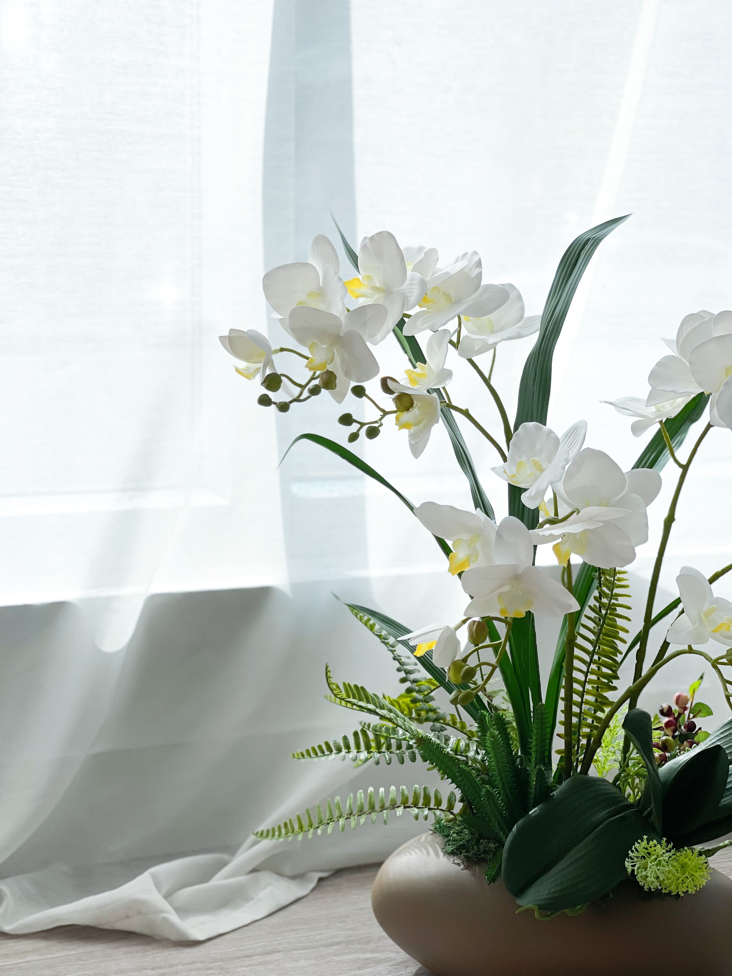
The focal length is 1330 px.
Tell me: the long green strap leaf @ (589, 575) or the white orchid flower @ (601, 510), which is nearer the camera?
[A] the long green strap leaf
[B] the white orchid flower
B
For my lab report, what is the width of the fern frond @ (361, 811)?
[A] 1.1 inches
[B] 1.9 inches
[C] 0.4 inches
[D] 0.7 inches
A
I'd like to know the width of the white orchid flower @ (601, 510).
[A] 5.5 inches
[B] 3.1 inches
B
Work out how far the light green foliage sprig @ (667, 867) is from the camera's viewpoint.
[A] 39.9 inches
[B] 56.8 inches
A
